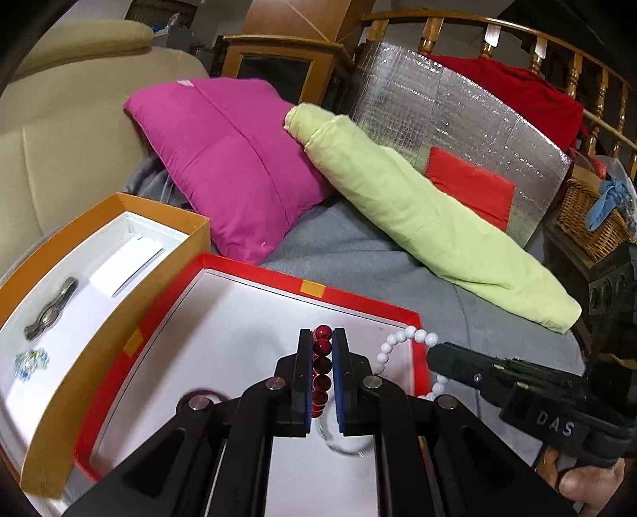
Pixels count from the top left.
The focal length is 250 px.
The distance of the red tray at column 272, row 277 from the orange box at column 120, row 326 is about 168 millimetres.
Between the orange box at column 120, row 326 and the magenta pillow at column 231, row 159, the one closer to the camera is the orange box.
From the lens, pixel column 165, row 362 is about 178 millimetres away.
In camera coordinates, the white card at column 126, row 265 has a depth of 237 millimetres.
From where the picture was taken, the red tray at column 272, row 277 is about 267 millimetres away.
